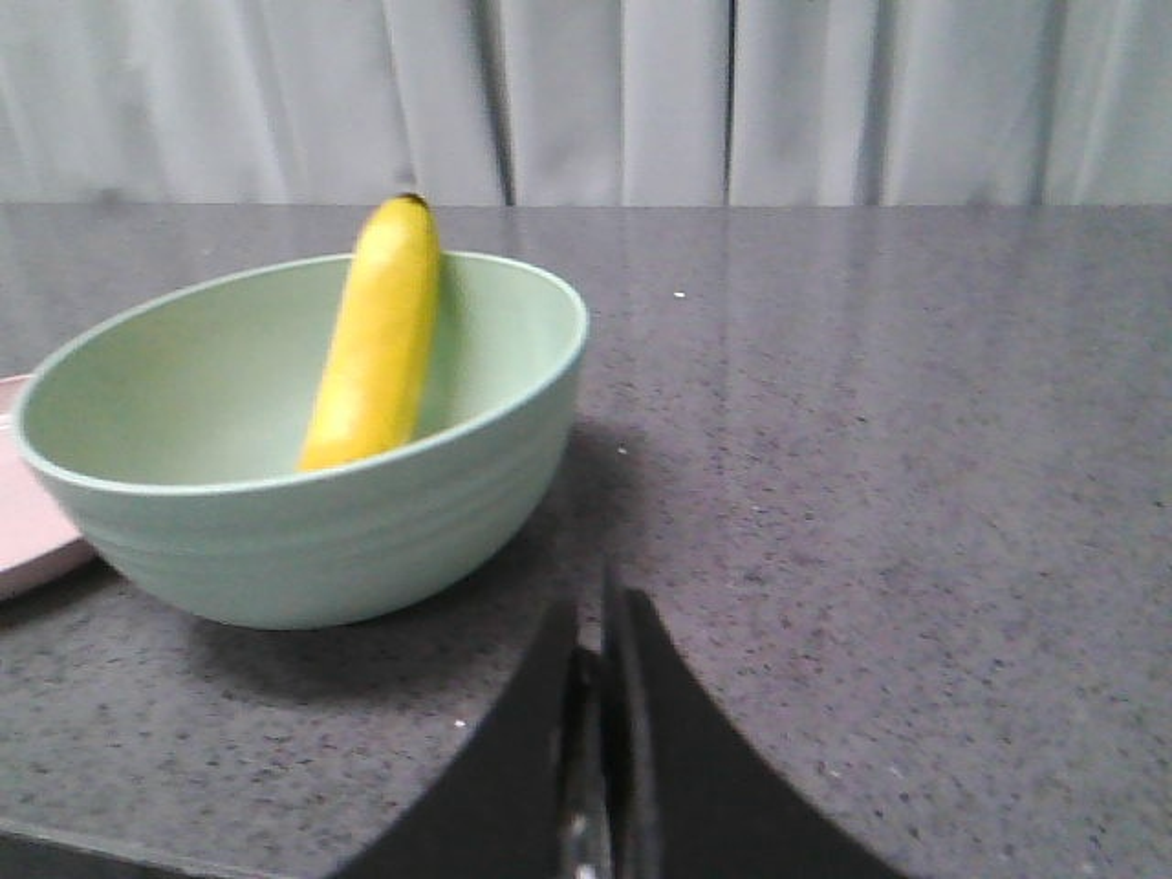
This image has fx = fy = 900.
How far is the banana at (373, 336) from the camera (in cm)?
36.2
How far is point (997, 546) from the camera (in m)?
0.350
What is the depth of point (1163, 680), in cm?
28.7
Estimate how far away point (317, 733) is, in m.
0.291
